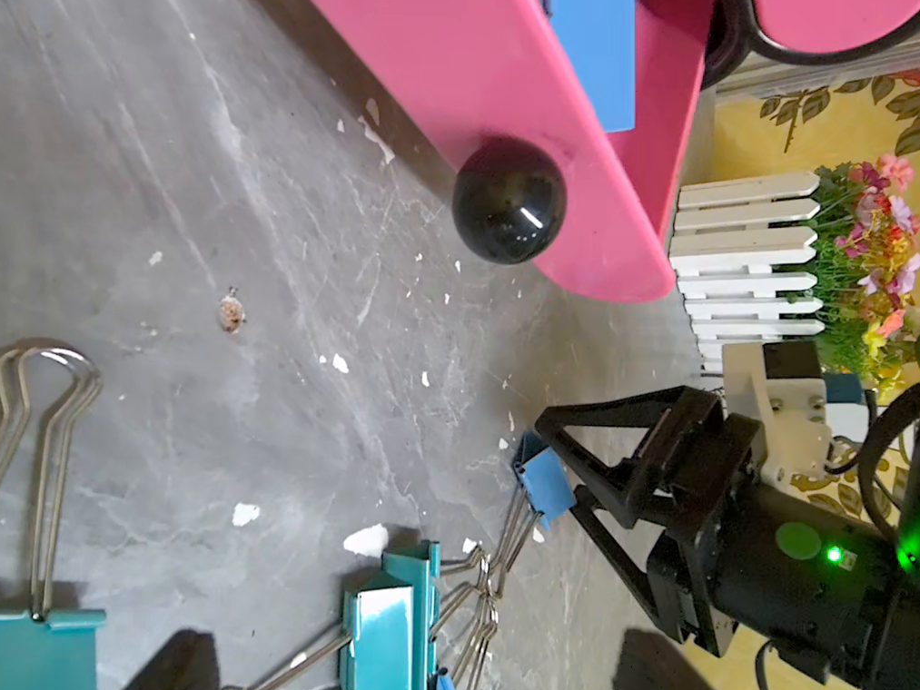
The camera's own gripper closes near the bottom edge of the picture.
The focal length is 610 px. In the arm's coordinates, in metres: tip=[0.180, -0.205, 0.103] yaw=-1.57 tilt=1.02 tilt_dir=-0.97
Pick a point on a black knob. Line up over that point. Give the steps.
Black knob: pixel (509, 195)
Spot straight below the gripper: (93, 543)
Gap right in the picture ≈ 0.056 m
Gap up in the picture ≈ 0.081 m
Picture right, in the arm's axes = (cos(yaw), sin(yaw)) = (cos(-1.57), sin(-1.57)) = (0.001, -1.000)
Picture up, in the arm's axes = (-sin(yaw), cos(yaw)) = (1.000, 0.001)
Move = gap right * picture right + gap up * picture up = 0.056 * (0.001, -1.000) + 0.081 * (1.000, 0.001) = (0.081, -0.056) m
Goal = tip + move = (0.180, -0.205) + (0.081, -0.056) = (0.261, -0.261) m
Distance to move = sqrt(0.081^2 + (-0.056)^2) = 0.098 m
Lined up before the move (within 0.02 m)? 0.098 >= 0.02, so no
